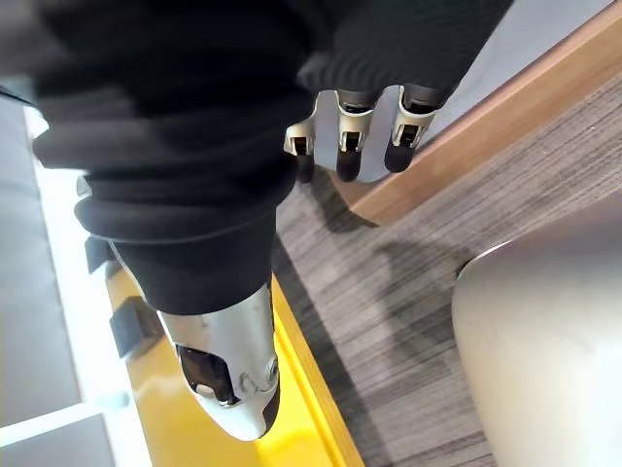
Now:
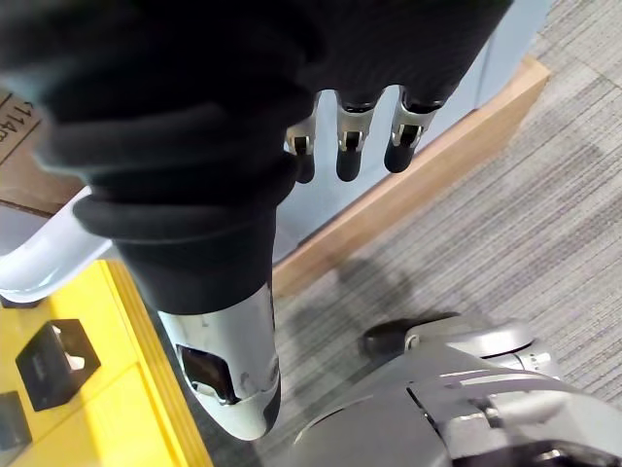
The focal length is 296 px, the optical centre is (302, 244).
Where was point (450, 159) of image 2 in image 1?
[591, 57]
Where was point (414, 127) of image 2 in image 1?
on the gripper
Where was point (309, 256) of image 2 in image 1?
[413, 175]
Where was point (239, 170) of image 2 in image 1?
on the gripper
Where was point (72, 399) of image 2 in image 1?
hidden
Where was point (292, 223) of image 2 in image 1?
hidden
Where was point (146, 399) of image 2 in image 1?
hidden
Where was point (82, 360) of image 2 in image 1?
hidden
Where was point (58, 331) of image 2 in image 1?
hidden
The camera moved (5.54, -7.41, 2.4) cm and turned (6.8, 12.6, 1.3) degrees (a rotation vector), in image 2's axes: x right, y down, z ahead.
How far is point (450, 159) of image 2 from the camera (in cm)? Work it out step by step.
In image 1: (591, 57)
Lens distortion: too large to triangulate
Depth ≈ 47.9 cm
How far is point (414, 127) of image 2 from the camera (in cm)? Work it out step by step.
In image 1: it moves with the camera, so can't triangulate
Depth ≈ 12.2 cm
